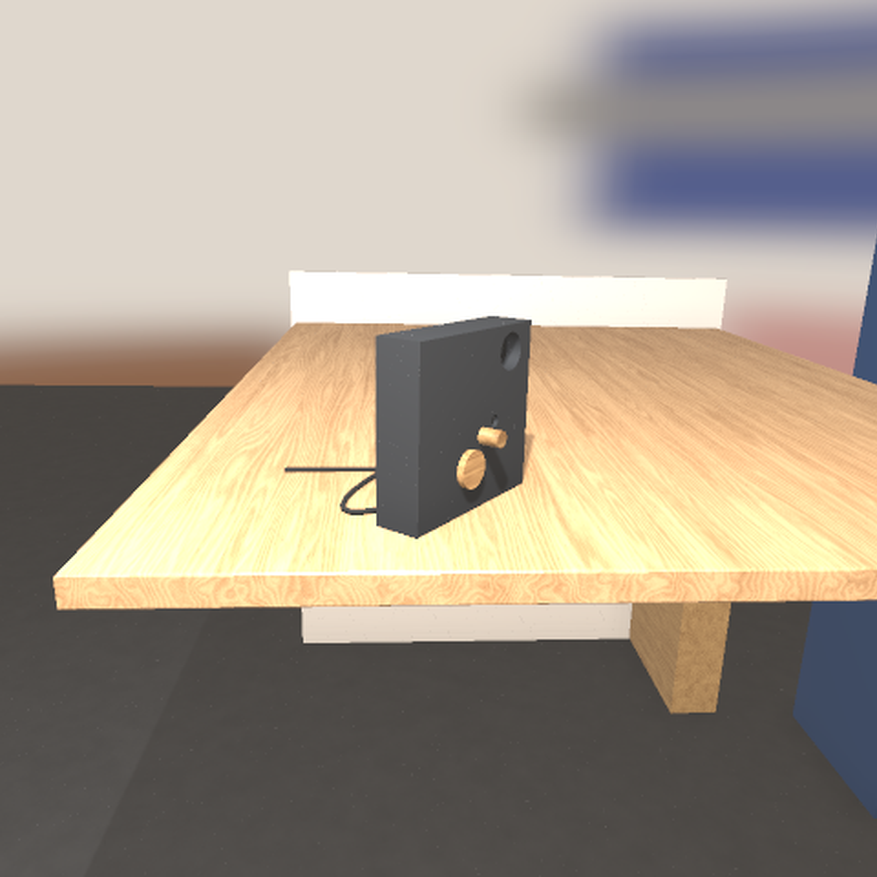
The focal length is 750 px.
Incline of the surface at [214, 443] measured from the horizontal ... 0°
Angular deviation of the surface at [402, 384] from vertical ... 0°
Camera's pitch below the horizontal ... 16°
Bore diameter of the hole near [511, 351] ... 3.6 cm
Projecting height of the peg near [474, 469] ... 0.7 cm
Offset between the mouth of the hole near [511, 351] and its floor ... 1.5 cm
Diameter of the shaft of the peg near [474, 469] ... 3.6 cm
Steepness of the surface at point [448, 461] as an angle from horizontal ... 89°
